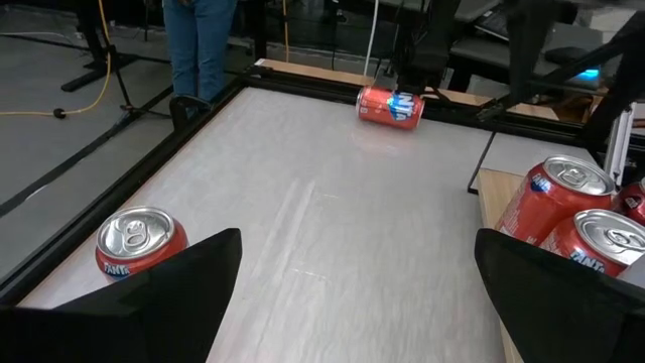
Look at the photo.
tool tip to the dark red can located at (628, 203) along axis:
15 centimeters
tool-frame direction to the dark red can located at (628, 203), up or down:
Down
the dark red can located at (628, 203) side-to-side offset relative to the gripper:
Right: 24 centimeters
